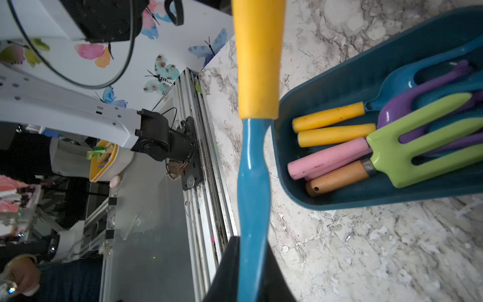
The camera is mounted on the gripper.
the pink handle at [324, 159] est. width: 2.3 centimetres
3D distance between the dark teal plastic storage box at [349, 84] and the pink handle at [324, 159]: 11.4 centimetres
the dark teal plastic storage box camera depth: 24.6 centimetres
